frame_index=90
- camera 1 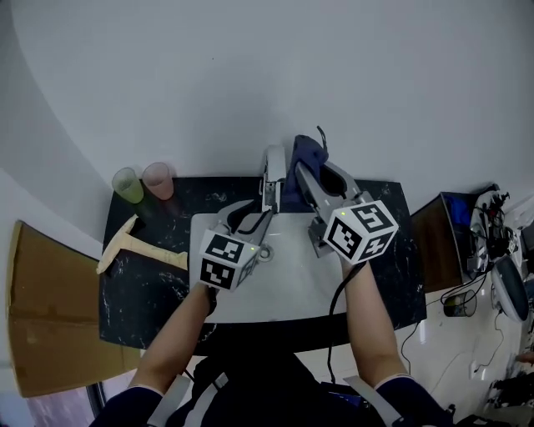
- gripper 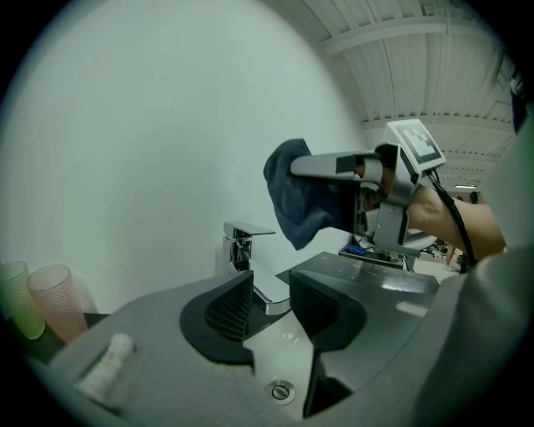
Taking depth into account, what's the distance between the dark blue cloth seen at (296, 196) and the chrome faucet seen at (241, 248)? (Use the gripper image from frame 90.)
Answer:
Approx. 11.8 centimeters.
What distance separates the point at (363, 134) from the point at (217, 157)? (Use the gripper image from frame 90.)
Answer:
Approx. 284.2 centimeters.
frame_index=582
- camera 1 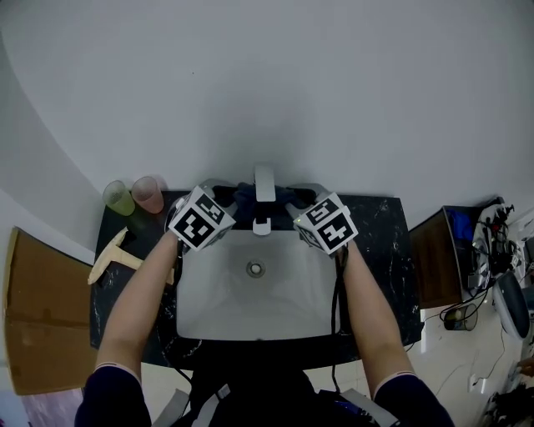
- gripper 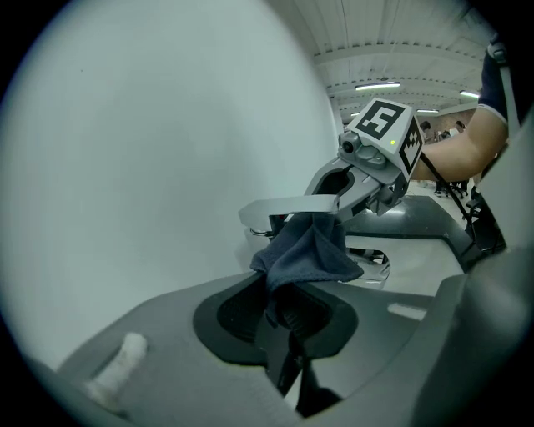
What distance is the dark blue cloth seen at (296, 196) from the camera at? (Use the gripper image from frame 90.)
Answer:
Approx. 14.7 centimeters.
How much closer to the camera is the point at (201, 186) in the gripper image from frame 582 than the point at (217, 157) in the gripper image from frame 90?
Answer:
9.8 centimeters.
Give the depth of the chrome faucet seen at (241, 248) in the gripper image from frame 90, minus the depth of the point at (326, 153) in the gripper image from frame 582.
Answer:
-74.5 centimeters.
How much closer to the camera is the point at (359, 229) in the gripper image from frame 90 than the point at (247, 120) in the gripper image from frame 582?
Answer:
5.4 centimeters.
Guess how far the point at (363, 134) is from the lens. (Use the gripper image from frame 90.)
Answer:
Approx. 185.5 centimeters.
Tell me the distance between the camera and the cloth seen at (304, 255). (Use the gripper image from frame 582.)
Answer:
Approx. 10.7 centimeters.
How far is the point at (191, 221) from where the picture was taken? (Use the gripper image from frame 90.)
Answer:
Approx. 20.7 centimeters.
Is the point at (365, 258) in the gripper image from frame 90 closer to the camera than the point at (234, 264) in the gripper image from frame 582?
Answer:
No.
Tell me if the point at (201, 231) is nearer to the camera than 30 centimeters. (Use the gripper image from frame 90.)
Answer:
Yes.
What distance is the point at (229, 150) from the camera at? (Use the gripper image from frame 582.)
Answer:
Approx. 16.8 centimeters.
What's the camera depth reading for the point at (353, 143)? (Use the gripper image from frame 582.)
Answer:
Approx. 13.6 centimeters.
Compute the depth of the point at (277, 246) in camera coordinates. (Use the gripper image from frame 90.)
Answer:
Approx. 37.3 centimeters.
